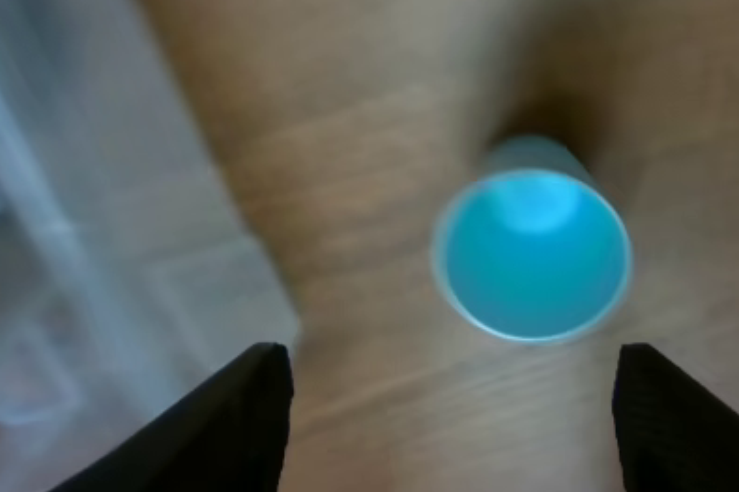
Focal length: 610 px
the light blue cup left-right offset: right 1.7 inches
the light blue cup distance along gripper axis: 7.2 inches
